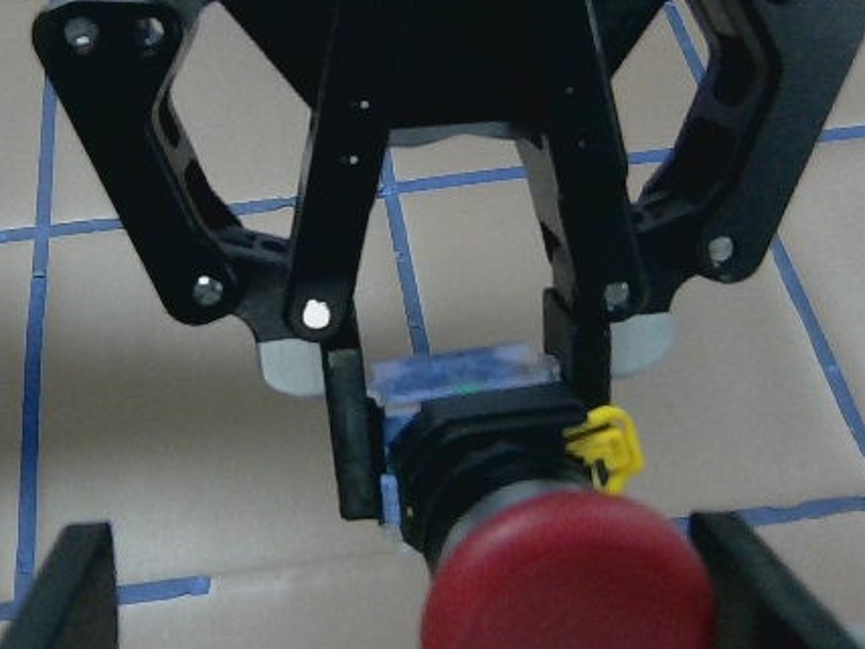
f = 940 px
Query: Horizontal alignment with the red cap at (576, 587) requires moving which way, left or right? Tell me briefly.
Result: Measured against the claw, the red cap at (576, 587) lies right.
